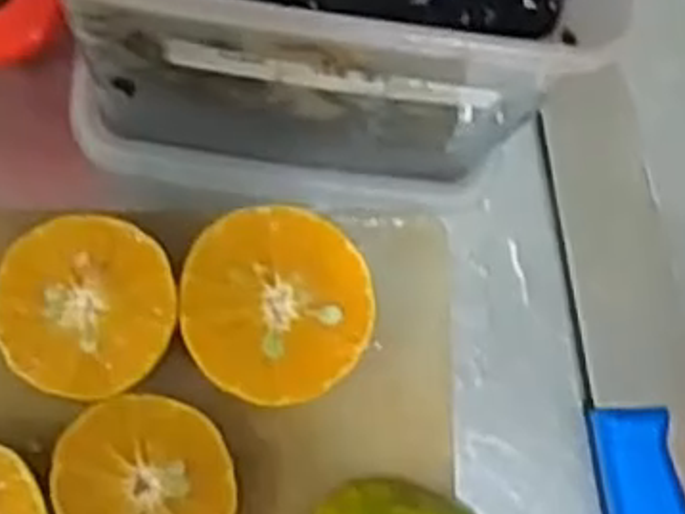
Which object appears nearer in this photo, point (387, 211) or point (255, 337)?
point (255, 337)

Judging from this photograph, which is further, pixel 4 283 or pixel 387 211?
pixel 387 211

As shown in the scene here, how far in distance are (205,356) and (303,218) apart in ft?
0.169

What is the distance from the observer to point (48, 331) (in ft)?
1.155

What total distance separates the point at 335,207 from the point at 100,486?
123mm

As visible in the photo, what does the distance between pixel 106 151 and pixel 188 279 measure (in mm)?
62

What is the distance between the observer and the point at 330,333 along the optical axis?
0.362 meters

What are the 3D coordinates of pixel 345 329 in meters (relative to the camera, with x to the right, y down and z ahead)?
(0.001, 0.022, 0.364)

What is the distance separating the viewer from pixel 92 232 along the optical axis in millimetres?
359

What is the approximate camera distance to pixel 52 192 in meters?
0.422

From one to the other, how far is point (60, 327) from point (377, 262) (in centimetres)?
10.8

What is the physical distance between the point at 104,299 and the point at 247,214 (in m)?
0.049

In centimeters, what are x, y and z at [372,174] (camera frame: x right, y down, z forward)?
(1.0, -2.7, 39.9)

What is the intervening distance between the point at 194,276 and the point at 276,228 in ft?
0.095

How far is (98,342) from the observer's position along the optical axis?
1.158 ft

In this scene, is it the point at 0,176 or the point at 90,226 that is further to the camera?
the point at 0,176

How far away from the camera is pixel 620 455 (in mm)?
387

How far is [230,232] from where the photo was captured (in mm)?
360

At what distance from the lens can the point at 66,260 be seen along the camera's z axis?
0.357 metres

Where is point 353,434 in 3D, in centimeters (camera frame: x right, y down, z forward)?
(0.3, 5.9, 39.3)

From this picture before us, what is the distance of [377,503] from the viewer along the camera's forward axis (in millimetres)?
361
